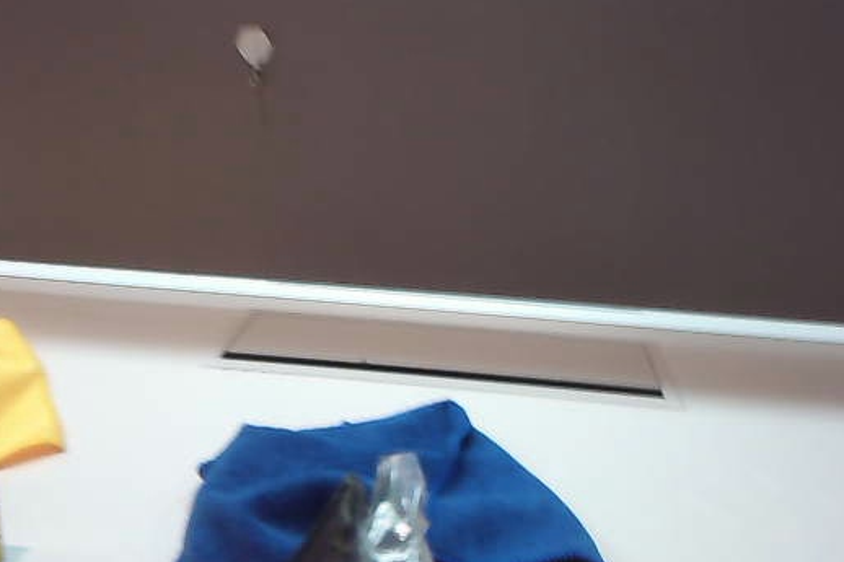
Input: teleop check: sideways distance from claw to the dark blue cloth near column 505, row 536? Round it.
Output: Right: 4 centimeters.
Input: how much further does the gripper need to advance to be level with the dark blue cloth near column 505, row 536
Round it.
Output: 19 centimeters.
